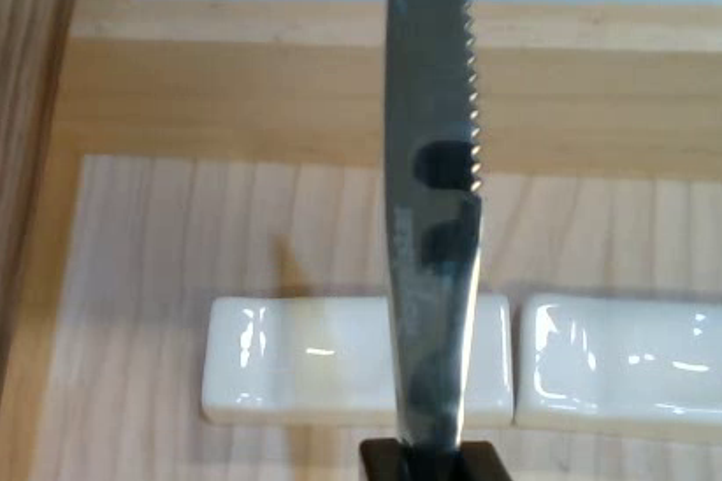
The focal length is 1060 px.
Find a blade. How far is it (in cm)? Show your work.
Pixel: (431, 195)
Opposite edges: (385, 178), (478, 178)
Apparent span = 478 - 385 = 93 px
Actual span ≈ 1.3 cm
Depth = focal length · actual span / apparent span = 1060 · 1.3 / 93 = 14.8 cm
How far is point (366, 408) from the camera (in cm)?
35.8
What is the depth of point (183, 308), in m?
0.40
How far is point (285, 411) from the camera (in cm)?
36.4
